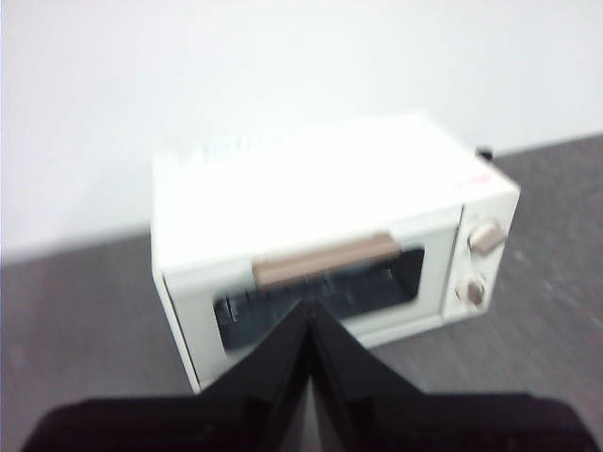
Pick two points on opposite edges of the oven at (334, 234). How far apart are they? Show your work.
True size ≈ 35.9 cm
Edges: (153, 280), (519, 188)
Size in the image = √((519 - 153)² + (280 - 188)²) = 377 px
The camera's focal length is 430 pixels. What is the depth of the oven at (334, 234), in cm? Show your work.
Depth = focal length × true size / size in the image = 430 × 35.9 / 377 = 40.9 cm
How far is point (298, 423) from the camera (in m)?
0.101
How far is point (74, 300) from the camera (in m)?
0.616
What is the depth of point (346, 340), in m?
0.102
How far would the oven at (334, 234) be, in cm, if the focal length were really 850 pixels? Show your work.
Depth = focal length × true size / size in the image = 850 × 35.9 / 377 = 80.9 cm
